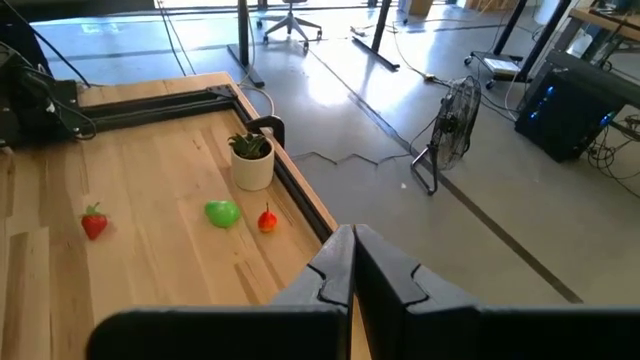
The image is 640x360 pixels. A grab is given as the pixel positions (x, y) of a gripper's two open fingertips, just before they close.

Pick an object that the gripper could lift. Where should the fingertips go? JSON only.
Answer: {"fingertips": [[76, 233], [114, 216]]}

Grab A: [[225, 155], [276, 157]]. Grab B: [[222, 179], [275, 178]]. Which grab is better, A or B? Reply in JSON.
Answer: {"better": "A", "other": "slips"}

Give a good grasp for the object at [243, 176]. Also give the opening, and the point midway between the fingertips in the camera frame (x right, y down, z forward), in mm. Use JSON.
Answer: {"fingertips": [[225, 156], [277, 156]], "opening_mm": 90, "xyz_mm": [-132, -43, 576]}

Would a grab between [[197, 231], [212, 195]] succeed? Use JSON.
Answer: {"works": false, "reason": "slips"}

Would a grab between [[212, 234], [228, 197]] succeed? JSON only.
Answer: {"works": true}

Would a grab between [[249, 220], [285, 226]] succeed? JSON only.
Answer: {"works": true}

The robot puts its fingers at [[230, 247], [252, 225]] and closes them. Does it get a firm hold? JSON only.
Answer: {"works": false, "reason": "misses"}

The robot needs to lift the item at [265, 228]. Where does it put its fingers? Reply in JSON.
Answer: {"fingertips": [[254, 216], [279, 234]]}

